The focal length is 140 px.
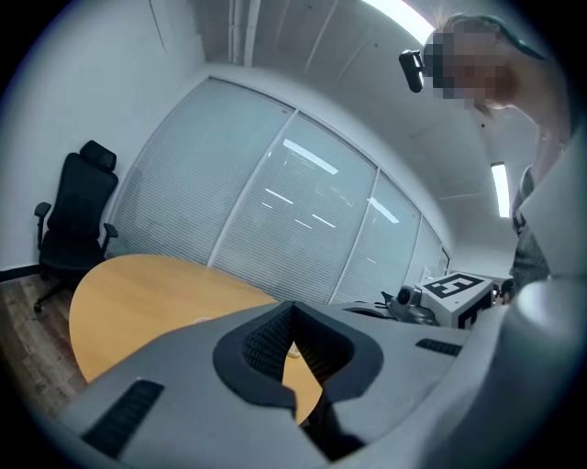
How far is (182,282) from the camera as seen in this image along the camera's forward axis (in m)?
0.528

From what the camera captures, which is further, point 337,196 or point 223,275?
point 337,196

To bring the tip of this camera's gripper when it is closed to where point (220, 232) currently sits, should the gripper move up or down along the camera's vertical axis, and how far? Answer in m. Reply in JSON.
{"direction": "up", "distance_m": 0.071}

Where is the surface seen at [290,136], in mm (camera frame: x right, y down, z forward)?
(-29, -897, 1102)

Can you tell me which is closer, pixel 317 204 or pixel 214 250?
pixel 214 250

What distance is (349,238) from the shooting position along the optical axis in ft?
4.154

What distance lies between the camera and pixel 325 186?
3.916 feet

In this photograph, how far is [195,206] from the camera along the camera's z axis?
0.900 meters

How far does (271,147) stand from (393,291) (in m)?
2.115

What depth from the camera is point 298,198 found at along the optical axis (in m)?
1.129

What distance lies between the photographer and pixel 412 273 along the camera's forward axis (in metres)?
1.599

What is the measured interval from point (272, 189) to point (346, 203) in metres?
0.693

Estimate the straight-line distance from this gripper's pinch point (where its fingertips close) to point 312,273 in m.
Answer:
1.108

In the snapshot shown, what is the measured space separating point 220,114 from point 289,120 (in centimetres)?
62.9

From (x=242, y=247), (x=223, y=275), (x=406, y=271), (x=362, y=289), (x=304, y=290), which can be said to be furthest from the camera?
(x=406, y=271)

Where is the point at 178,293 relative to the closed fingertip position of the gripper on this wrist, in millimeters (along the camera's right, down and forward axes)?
(-472, 185, 329)

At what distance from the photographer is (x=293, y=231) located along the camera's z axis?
1.121 meters

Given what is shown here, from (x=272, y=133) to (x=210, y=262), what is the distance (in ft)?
3.911

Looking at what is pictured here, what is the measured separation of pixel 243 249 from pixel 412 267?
7.137ft

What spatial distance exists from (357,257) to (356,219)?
1.249 feet

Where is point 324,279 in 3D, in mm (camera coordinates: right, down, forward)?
(278, 411, 1202)

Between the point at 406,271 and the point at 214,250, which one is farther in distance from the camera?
the point at 406,271

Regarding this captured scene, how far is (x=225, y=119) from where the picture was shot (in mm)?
925

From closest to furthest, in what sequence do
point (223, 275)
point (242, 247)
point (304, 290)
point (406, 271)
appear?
point (223, 275), point (242, 247), point (304, 290), point (406, 271)

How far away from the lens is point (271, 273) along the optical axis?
3.538ft

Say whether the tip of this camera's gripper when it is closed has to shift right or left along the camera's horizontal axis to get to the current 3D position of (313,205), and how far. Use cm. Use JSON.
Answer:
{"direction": "right", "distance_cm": 16.1}

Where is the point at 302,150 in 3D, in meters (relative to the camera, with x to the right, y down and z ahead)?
(0.079, -0.757, 1.133)
